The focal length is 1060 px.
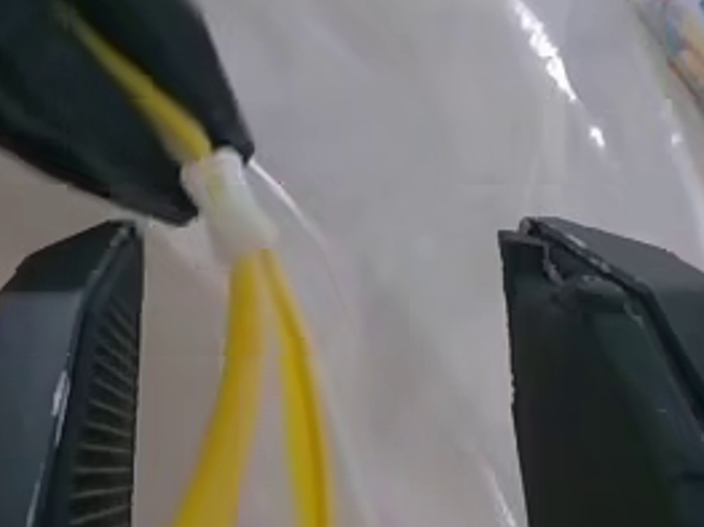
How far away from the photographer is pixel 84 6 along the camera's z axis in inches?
4.59

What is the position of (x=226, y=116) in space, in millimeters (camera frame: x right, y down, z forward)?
(-15, -17, 123)

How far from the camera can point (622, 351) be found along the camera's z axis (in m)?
0.075

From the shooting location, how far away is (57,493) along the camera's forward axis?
0.064 meters

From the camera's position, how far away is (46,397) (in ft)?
0.223

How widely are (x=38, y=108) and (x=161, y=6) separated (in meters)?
0.019

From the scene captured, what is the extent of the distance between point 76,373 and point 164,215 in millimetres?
57

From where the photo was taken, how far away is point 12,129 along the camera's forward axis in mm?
114

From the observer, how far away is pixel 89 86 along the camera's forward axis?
114mm

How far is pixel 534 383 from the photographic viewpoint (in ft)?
0.299

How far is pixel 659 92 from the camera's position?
453mm

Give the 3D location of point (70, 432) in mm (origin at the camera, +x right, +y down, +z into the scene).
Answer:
(-18, 11, 68)

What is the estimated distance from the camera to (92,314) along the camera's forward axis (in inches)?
3.04

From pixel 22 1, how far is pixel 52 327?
52mm

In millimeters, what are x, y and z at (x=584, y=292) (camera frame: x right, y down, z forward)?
(18, 2, 84)
